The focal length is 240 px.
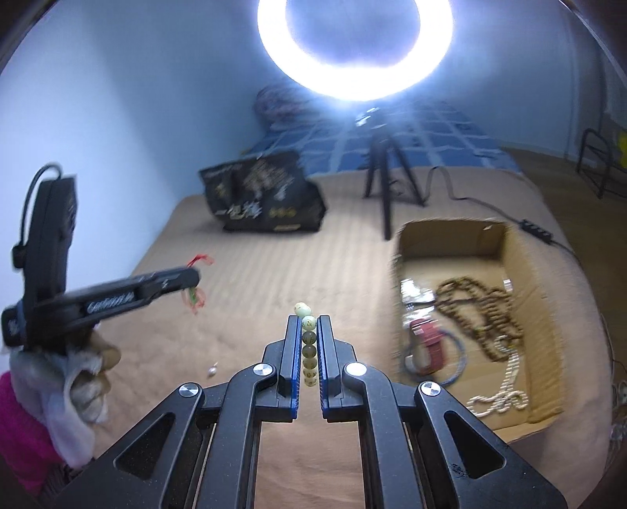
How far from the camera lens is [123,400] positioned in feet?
0.875

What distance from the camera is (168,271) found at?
0.572 ft

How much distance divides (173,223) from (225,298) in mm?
389

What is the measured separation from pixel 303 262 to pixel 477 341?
0.916 feet

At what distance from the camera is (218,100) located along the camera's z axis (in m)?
0.779

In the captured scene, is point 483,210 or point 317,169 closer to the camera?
point 483,210

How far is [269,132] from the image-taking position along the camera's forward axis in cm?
110.4

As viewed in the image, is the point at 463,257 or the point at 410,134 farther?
the point at 410,134

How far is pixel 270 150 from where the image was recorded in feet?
2.920

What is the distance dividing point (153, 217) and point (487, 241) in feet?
2.551

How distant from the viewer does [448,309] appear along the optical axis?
25.0 cm

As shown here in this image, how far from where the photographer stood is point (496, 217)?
33.8 centimetres

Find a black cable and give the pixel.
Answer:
(490, 206)

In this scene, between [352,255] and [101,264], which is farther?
[101,264]

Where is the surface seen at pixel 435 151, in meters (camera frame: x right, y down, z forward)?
(0.366, -0.316, 0.577)

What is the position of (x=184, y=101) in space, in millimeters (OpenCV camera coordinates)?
(-430, -554, 621)

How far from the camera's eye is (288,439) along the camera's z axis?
20.4cm

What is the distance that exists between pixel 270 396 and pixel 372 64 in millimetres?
358
